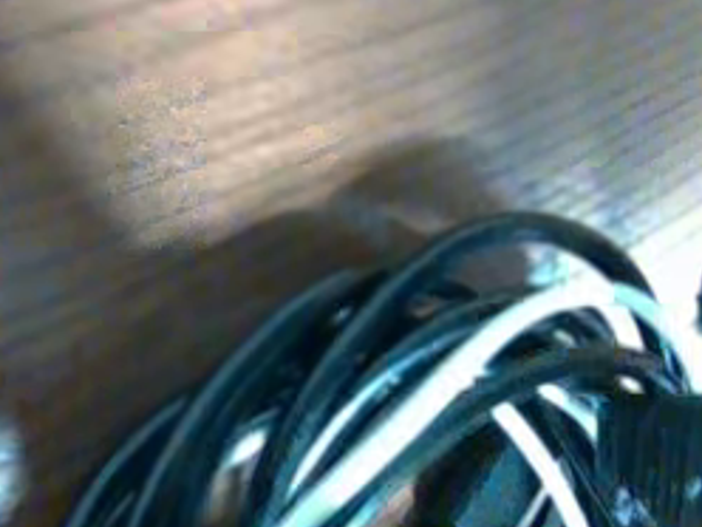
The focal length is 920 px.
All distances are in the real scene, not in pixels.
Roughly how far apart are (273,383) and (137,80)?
4.0 centimetres

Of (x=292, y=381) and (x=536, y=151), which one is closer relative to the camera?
(x=292, y=381)

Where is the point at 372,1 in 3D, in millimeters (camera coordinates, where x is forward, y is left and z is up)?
(128, -2, 35)

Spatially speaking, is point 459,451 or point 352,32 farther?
point 459,451

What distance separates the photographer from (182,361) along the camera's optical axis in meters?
0.115

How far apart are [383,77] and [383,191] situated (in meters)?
0.016

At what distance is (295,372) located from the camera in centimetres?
11.6

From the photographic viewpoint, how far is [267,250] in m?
0.122

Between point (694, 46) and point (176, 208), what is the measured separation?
118mm

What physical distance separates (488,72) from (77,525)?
0.090 metres

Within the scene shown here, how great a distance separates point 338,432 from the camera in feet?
0.378

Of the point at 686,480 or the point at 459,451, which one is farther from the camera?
the point at 459,451

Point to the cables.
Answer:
(335, 443)

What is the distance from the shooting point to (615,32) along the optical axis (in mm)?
168

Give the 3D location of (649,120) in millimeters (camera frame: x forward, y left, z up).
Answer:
(180, -54, 26)

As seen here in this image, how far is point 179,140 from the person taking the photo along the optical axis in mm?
110

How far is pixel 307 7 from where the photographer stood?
0.120 meters

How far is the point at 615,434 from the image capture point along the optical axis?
0.134 meters
